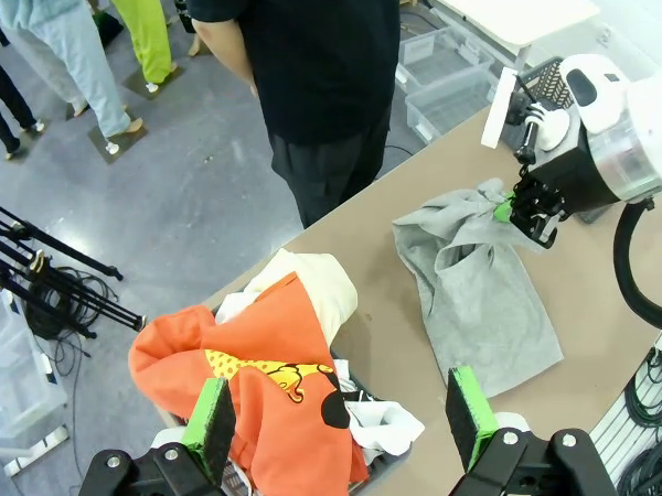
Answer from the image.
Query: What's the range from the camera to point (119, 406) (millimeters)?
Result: 1399 mm
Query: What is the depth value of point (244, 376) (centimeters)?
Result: 40.3 cm
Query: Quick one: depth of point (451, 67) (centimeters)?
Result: 201.5 cm
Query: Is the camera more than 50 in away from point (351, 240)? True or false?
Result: false
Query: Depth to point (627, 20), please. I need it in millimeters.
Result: 1226 mm
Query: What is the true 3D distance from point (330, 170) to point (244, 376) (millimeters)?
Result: 638 mm
